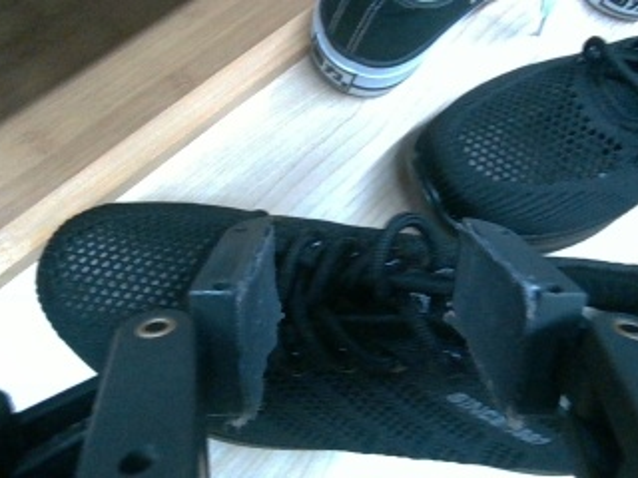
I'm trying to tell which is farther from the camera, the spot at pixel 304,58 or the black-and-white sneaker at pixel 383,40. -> My answer is the spot at pixel 304,58.
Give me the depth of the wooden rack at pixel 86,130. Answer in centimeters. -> Close to 24.4 cm.
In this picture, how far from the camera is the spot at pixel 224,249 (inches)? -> 3.6 in from the camera.
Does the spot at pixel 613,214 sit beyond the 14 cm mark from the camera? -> Yes.
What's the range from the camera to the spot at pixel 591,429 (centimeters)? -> The spot at pixel 591,429 sits about 6.6 cm away.
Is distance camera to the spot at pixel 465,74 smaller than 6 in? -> No.
